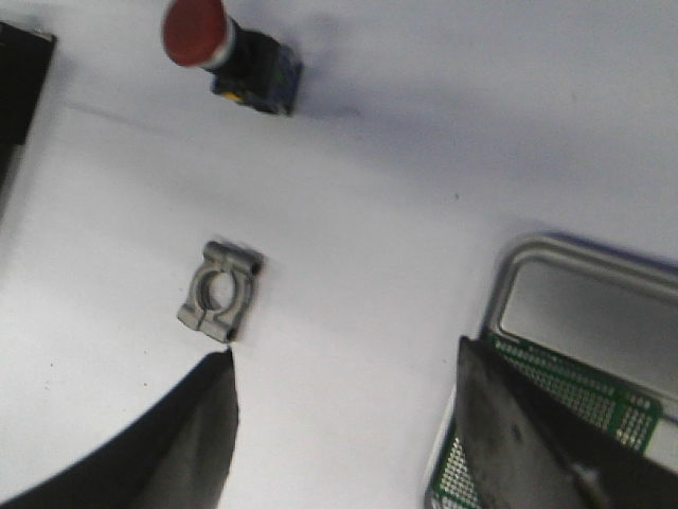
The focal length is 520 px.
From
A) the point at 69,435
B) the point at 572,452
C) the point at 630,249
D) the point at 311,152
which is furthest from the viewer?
the point at 69,435

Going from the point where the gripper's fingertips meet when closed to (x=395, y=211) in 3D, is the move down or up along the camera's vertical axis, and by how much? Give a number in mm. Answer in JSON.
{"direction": "up", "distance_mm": 48}

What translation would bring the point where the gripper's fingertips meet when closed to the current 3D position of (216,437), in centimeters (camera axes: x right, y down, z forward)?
(-2.5, 0.5, -1.7)

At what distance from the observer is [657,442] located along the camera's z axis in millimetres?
213

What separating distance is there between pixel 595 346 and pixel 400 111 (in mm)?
149

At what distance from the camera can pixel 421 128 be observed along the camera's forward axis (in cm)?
27.5

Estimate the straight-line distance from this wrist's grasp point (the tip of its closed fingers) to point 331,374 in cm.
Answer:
16.9

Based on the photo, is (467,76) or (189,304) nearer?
(467,76)

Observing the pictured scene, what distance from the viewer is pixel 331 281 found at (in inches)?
11.34

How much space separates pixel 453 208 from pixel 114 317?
0.241m

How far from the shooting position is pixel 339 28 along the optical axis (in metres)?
0.303

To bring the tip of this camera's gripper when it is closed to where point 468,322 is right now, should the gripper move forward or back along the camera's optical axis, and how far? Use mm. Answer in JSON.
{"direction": "forward", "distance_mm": 137}

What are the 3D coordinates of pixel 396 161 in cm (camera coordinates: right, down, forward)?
(3.3, -4.3, 27.9)

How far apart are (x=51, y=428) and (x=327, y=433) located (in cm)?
21.9

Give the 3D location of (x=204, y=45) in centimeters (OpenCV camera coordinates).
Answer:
(-6.2, -9.4, 25.0)

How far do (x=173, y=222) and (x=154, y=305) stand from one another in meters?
0.056

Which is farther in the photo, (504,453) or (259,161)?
(259,161)

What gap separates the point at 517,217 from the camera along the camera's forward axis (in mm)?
249

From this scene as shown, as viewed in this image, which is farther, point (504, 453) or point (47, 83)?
point (47, 83)

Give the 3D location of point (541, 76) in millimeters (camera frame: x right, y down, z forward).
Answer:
(98, -79, 250)

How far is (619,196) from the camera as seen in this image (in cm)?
23.0

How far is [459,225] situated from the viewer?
0.855 ft

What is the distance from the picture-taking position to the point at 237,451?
301 mm

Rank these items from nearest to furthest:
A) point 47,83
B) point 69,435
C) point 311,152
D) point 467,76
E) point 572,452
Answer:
point 572,452
point 467,76
point 311,152
point 69,435
point 47,83

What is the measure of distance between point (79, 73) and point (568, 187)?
0.364 metres

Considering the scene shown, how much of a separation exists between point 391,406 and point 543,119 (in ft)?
0.519

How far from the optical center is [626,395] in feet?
0.718
